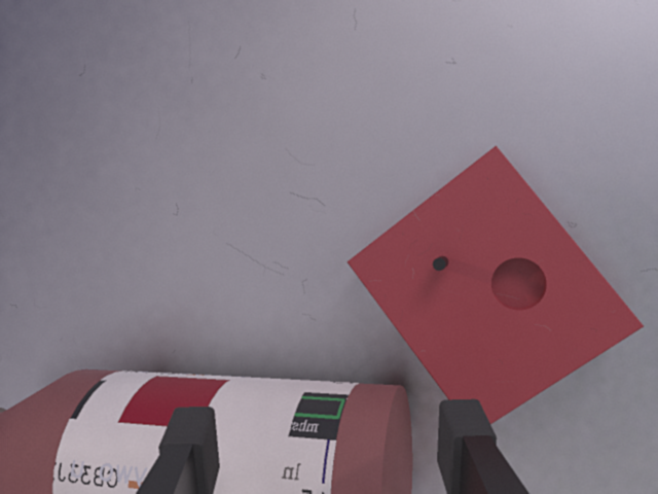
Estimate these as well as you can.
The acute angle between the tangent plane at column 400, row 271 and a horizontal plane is 0 deg.
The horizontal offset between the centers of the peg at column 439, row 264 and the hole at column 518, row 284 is 2.5 centimetres.
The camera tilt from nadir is 16 deg.
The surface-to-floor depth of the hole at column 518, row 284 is 0.6 centimetres.
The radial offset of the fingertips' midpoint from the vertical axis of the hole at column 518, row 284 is 6.4 centimetres.
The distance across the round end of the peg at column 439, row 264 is 0.4 centimetres.
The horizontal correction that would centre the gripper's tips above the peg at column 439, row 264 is 5.2 centimetres.
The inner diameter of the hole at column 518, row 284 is 1.7 centimetres.
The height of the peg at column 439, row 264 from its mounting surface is 1.2 centimetres.
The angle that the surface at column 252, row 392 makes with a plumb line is 16 deg.
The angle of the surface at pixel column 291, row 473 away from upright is 64 deg.
